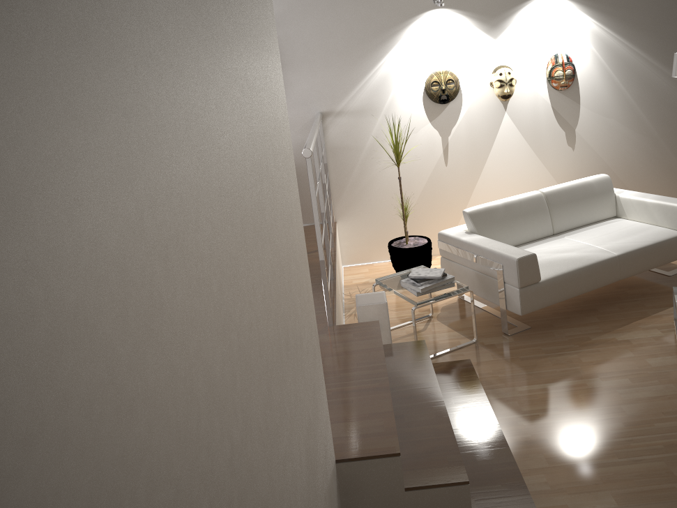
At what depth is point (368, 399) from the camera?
286 centimetres

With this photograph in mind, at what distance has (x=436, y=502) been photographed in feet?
8.36

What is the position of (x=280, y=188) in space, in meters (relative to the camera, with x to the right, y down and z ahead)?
(-0.16, -0.18, 1.64)

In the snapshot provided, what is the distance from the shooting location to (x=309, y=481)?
1.60m

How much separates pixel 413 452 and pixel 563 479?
0.73m

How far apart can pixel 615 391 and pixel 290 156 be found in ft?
8.11

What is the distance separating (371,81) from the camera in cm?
541

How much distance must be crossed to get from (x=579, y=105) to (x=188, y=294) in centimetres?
553

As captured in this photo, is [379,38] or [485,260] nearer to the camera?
[485,260]

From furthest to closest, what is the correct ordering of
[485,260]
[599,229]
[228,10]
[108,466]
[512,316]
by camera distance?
1. [599,229]
2. [512,316]
3. [485,260]
4. [228,10]
5. [108,466]

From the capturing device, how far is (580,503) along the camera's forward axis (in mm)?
2767

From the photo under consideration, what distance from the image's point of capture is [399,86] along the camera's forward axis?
5.42 metres

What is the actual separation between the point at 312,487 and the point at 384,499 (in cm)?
100

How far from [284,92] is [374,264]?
3983mm

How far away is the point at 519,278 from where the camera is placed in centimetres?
397

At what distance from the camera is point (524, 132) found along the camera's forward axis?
5559 millimetres

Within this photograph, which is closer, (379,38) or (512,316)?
(512,316)

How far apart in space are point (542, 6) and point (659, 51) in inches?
45.6

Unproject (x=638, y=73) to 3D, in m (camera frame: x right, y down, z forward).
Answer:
(2.73, -1.63, 5.39)

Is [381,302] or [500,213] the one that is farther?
[500,213]

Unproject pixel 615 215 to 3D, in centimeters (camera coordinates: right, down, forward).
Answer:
(229, -32, 508)

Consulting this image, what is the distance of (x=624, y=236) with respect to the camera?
15.1 ft

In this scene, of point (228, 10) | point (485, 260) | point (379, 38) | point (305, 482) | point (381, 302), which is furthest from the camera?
point (379, 38)
